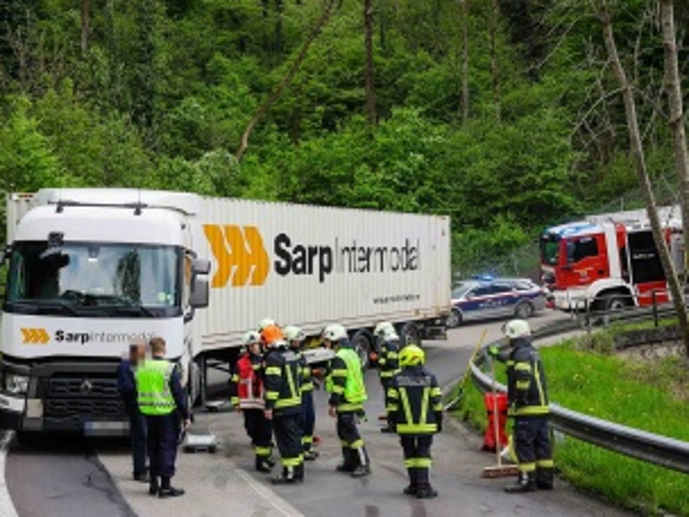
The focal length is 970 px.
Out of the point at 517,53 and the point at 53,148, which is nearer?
the point at 53,148

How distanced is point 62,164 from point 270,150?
14.1 m

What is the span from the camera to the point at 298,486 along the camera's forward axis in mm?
10702

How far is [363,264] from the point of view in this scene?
74.7 ft

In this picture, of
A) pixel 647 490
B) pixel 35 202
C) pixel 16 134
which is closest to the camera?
pixel 647 490

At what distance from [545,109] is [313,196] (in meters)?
9.66

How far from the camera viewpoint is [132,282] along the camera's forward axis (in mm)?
12762

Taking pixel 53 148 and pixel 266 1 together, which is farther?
pixel 266 1

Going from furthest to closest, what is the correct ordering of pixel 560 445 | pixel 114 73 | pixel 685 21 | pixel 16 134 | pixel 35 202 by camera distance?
pixel 685 21 → pixel 114 73 → pixel 16 134 → pixel 35 202 → pixel 560 445

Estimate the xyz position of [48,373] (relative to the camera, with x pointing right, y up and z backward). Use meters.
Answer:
(-3.71, -1.43, -11.95)

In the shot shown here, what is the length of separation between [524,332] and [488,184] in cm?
2885

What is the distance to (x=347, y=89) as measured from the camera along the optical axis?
43524 millimetres

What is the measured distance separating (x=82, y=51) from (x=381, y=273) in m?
14.7

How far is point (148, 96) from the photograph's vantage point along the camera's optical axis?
3662 centimetres

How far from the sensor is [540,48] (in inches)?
1818

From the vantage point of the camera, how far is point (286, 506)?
9.58 meters

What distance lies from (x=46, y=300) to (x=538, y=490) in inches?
258

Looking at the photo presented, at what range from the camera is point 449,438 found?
14160 millimetres

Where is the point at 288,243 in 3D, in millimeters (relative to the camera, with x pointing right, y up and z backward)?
(-1138, 297, -19644)

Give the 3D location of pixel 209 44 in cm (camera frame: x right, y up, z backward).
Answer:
(-645, 1019, -4606)

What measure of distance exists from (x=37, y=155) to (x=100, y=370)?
1195 cm

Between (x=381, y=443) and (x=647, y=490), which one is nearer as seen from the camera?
(x=647, y=490)

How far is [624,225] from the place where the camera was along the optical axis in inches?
1259
